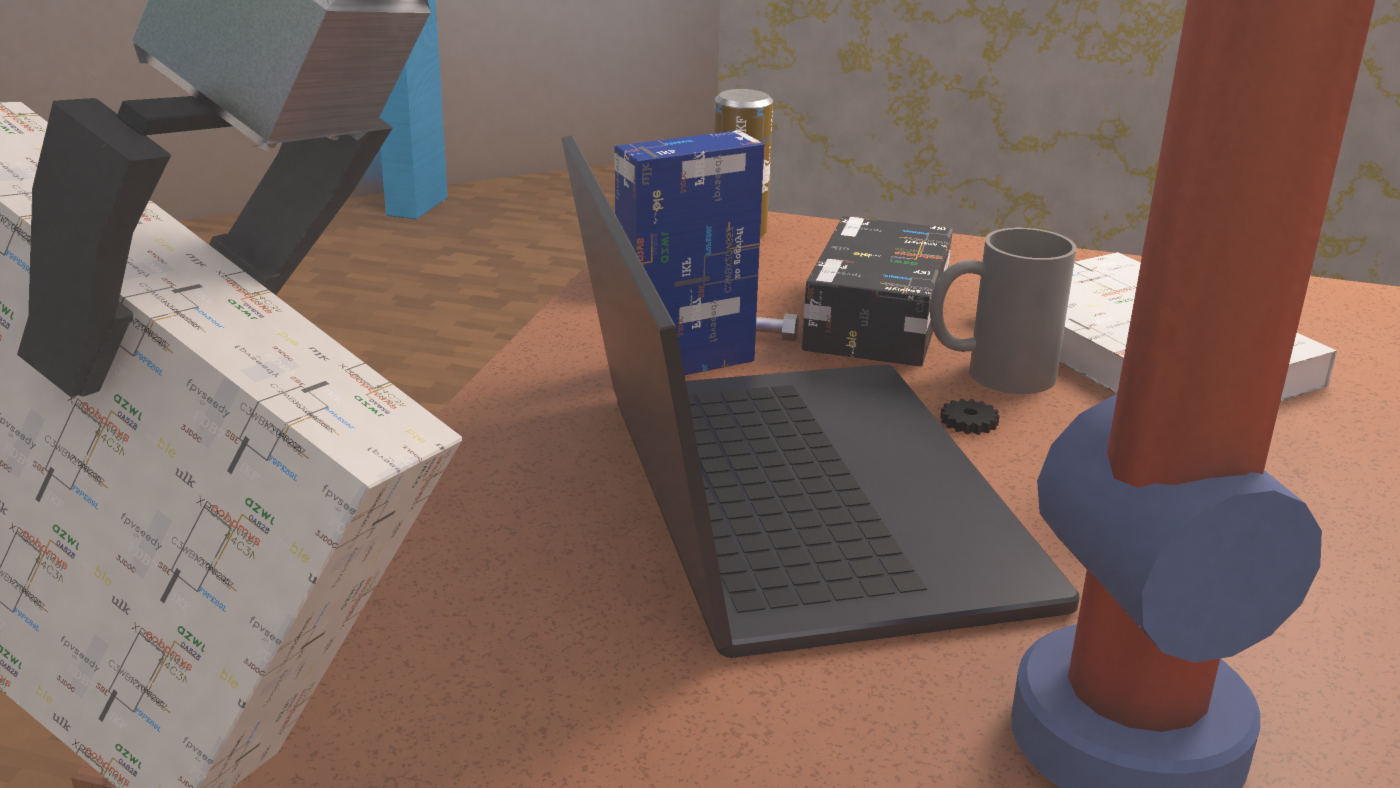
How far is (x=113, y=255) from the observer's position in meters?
0.41

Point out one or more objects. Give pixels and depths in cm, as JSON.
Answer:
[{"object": "gear", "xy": [969, 416], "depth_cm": 99.9}, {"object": "box", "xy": [698, 237], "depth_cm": 101.8}]

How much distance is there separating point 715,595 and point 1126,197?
1.01 metres

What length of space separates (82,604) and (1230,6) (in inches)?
18.15

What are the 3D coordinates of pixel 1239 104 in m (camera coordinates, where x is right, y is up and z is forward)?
(0.203, 0.109, 0.531)

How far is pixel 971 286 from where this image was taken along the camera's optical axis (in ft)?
4.06

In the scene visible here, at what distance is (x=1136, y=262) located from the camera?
3.983 ft

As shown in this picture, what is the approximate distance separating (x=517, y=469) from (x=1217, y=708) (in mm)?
461

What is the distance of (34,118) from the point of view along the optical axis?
512mm

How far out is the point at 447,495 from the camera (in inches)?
35.46

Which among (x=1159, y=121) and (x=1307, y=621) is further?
(x=1159, y=121)

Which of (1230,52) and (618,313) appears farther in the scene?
(618,313)

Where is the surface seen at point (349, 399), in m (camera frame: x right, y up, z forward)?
(-0.117, -0.002, 0.469)

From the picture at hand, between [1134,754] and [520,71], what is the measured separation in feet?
10.97

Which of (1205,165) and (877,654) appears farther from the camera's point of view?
(877,654)

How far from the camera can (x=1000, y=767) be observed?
686 millimetres

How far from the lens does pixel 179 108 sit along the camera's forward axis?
1.352ft

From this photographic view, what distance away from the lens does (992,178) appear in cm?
160.4
